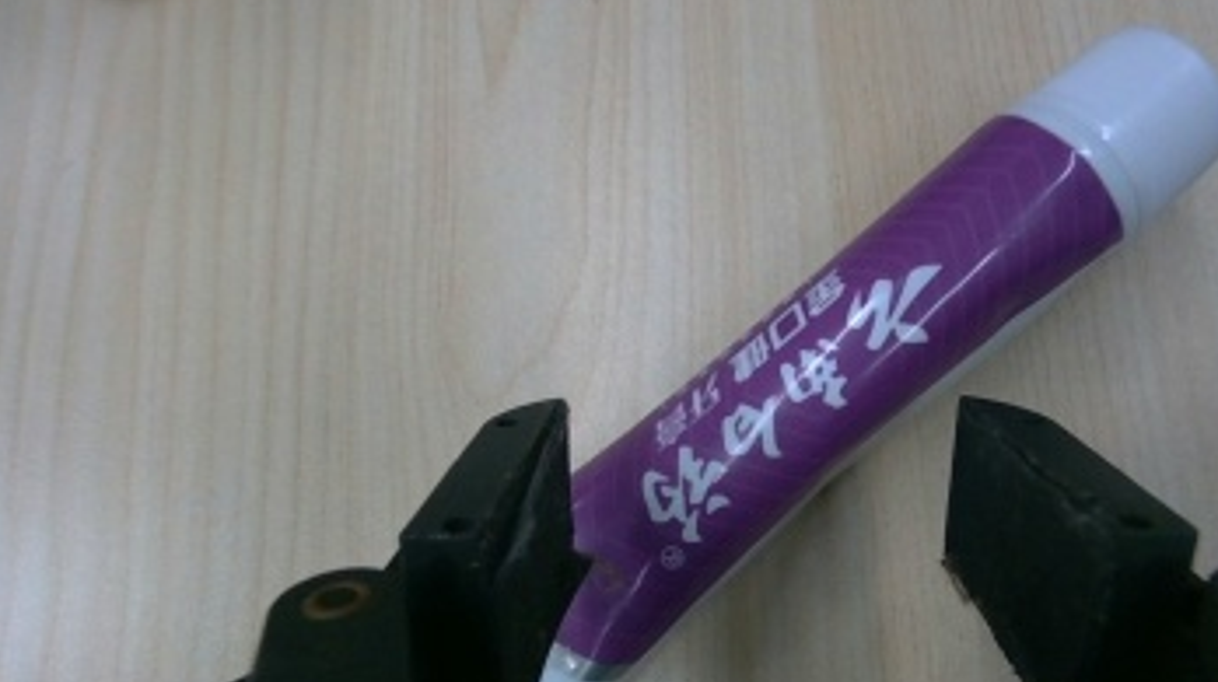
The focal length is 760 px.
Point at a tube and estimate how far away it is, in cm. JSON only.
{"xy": [1065, 173], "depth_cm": 10.8}
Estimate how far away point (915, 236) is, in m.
0.111
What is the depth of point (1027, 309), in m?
0.114
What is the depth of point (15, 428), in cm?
16.7
